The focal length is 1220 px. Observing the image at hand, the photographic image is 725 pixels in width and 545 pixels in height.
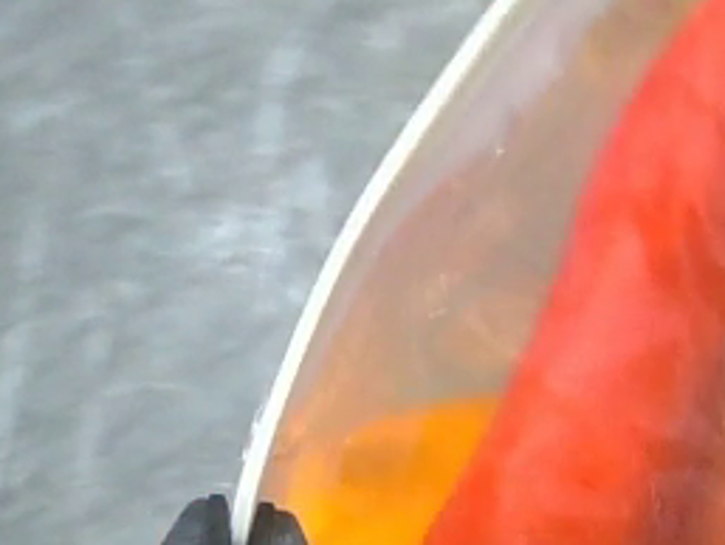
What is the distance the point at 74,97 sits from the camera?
0.483 m

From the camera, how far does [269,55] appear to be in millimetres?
465

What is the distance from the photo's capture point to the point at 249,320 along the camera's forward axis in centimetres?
44.4

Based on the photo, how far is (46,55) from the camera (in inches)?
19.31

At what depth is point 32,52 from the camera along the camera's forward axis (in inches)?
19.41

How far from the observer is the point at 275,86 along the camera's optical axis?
462 mm

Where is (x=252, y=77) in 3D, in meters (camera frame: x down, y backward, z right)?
(-0.072, -0.465, -0.042)

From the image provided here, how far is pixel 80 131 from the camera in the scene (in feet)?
1.574

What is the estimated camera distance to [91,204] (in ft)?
1.547

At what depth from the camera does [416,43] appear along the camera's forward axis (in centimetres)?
45.1

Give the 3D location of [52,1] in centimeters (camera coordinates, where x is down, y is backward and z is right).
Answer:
(-10.8, -49.5, -12.5)
